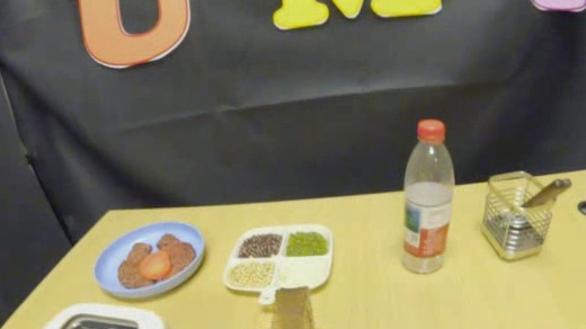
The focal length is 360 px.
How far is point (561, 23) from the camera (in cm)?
63.0
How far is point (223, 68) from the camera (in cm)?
75.1
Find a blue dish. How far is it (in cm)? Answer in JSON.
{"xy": [105, 270], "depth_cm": 52.9}
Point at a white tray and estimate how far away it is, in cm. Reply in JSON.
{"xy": [301, 270], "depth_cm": 50.3}
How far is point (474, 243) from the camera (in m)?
0.522
